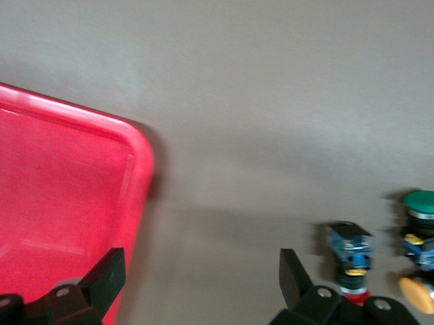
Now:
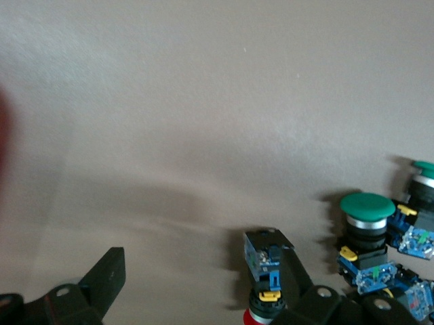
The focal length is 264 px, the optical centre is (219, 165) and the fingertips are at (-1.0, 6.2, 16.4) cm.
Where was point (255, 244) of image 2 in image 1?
[342, 234]
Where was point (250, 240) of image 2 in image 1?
[335, 231]
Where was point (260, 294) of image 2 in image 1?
[346, 271]
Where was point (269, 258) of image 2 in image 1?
[353, 244]
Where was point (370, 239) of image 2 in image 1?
[431, 227]
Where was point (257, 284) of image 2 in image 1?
[343, 263]
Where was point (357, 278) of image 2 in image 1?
[421, 258]
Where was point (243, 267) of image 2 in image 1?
[328, 252]
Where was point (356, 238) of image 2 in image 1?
[419, 227]
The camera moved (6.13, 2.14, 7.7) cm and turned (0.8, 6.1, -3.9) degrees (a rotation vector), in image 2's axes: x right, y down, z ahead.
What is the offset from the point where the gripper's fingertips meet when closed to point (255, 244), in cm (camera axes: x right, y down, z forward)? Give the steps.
In image 1: (342, 234)
Lens distortion: small
With the camera's turn undone = (342, 234) rotated by (-0.8, -6.1, 3.9) degrees = (305, 242)
Shift in x = 305 - 255 = 50 px
Pixels from centre = 305 - 219 = 86 px
Depth = (focal length * move right - pixels from centre * move ahead) / shift = (264 * 6.13 - 86 * 7.7) / 50 = (1618.32 - 662.2) / 50 = 956.12 / 50 = 19.1 cm
Right of the camera = (x - centre x) * depth / focal length = (255 - 219) * 19.1 / 264 = 2.6 cm
Down from the camera = (y - centre y) * depth / focal length = (244 - 165) * 19.1 / 264 = 5.7 cm
Offset = (right, down, depth) - fingertips = (2.6, 5.7, 19.1) - (-1.0, 6.2, 16.4) = (3.6, -0.5, 2.7) cm
Would the fingertips close on that exact spot? no
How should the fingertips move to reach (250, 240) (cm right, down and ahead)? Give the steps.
In image 1: (335, 231)
Lens distortion: small
With the camera's turn undone = (335, 231) rotated by (-0.8, -6.1, 3.9) degrees = (299, 239)
Shift in x = 299 - 250 = 49 px
Pixels from centre = 299 - 219 = 80 px
Depth = (focal length * move right - pixels from centre * move ahead) / shift = (264 * 6.13 - 80 * 7.7) / 49 = (1618.32 - 616) / 49 = 1002.32 / 49 = 20.5 cm
Right of the camera = (x - centre x) * depth / focal length = (250 - 219) * 20.5 / 264 = 2.4 cm
Down from the camera = (y - centre y) * depth / focal length = (240 - 165) * 20.5 / 264 = 5.8 cm
Offset = (right, down, depth) - fingertips = (2.4, 5.8, 20.5) - (-1.0, 6.2, 16.4) = (3.4, -0.4, 4.1) cm
Would the fingertips close on that exact spot? no
